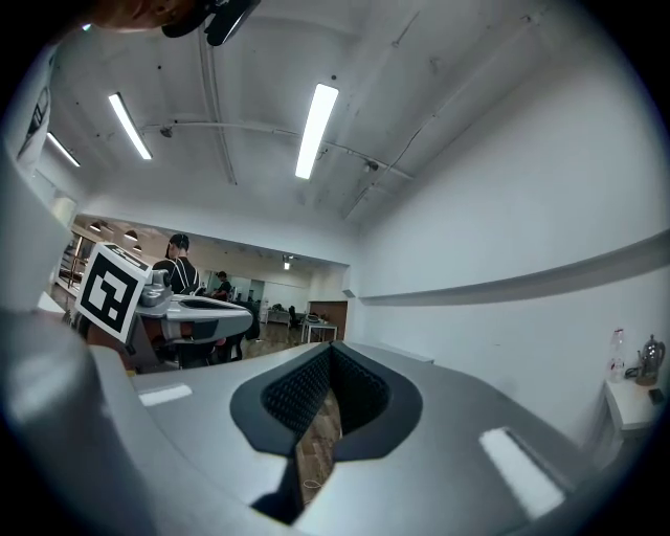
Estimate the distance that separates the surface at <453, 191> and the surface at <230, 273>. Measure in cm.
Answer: about 599.9 cm
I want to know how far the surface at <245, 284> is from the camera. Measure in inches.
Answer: about 200.9 in
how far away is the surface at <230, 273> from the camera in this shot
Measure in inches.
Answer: about 189.6 in
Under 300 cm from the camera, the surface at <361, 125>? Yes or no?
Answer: yes
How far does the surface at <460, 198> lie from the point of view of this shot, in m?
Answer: about 1.270 m
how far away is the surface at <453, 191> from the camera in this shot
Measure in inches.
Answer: about 53.1 in
